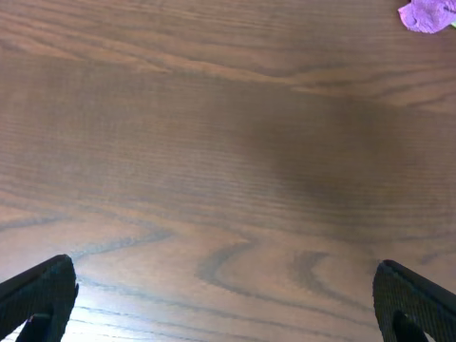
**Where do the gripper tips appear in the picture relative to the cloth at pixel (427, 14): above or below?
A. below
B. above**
A

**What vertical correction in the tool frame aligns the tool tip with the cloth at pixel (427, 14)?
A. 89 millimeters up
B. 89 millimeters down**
A

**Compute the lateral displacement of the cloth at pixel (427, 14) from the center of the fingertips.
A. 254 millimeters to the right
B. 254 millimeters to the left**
A

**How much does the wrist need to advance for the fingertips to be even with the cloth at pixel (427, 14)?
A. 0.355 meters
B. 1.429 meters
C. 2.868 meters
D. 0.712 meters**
A

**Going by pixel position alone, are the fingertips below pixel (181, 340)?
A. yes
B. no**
B

